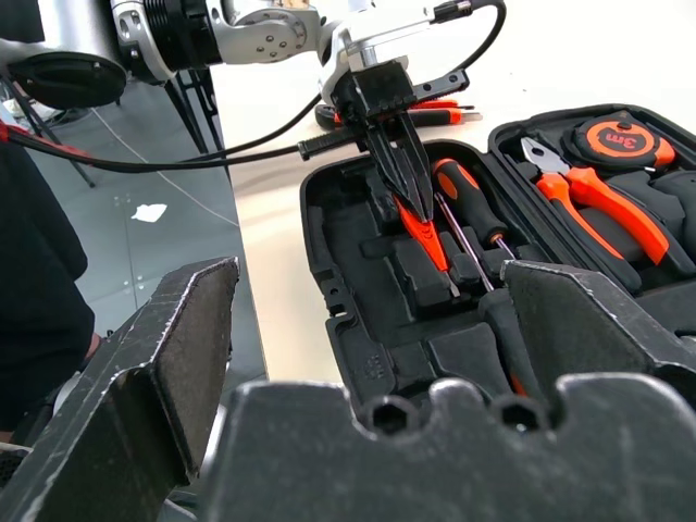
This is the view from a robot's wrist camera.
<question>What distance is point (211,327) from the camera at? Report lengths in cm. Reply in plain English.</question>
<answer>I'd say 8.1 centimeters.</answer>
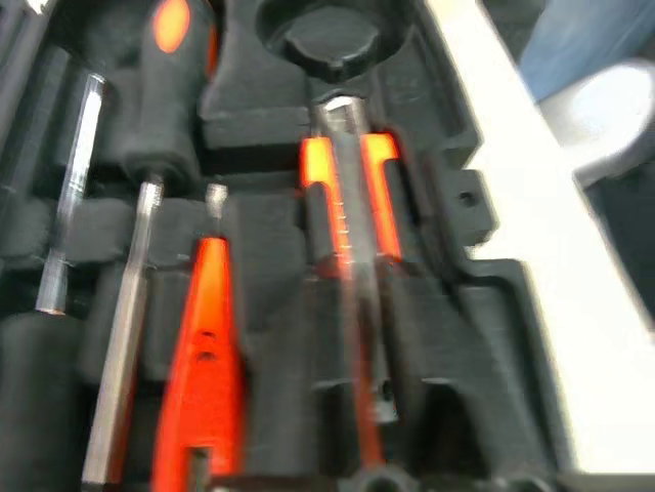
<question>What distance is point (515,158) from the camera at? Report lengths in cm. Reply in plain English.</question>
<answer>I'd say 14.8 centimeters.</answer>
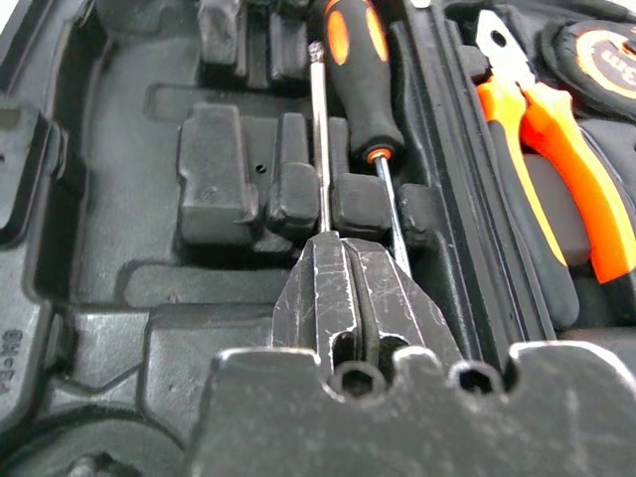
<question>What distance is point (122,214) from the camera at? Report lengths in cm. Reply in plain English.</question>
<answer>I'd say 12.2 centimeters.</answer>
